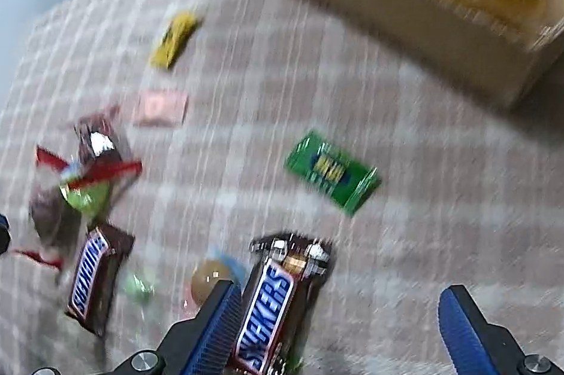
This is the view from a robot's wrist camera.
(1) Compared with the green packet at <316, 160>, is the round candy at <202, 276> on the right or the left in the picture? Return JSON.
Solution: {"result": "left"}
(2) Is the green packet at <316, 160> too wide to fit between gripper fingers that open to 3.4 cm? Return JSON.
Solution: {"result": false}
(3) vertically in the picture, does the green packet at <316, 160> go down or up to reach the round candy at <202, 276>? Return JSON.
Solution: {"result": "down"}
